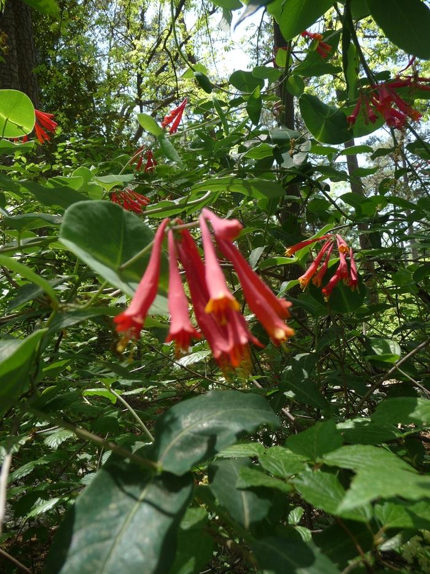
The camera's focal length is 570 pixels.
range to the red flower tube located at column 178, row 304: 18.9 centimetres.
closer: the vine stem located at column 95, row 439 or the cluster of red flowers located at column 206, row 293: The vine stem.
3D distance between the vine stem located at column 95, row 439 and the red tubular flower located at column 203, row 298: 6.1 centimetres.
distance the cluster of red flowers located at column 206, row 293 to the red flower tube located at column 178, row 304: 2.1 centimetres.
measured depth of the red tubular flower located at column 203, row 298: 20.5 centimetres.
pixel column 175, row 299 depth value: 18.9 centimetres.
